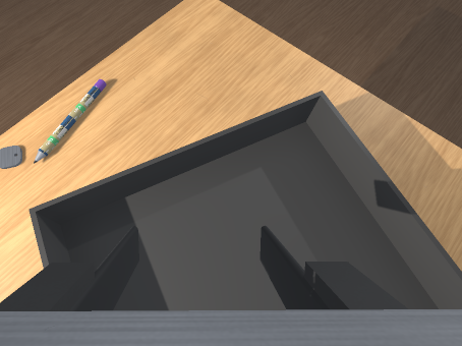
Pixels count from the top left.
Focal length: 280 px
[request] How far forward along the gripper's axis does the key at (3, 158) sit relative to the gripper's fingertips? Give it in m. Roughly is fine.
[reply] 0.18 m
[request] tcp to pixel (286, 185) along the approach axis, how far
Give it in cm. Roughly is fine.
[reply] 15 cm
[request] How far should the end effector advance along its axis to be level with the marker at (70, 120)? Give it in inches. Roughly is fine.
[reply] 8 in
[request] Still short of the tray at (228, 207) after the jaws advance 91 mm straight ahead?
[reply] Yes
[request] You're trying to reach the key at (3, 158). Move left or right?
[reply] Left
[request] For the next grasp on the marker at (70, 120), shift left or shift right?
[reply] Left
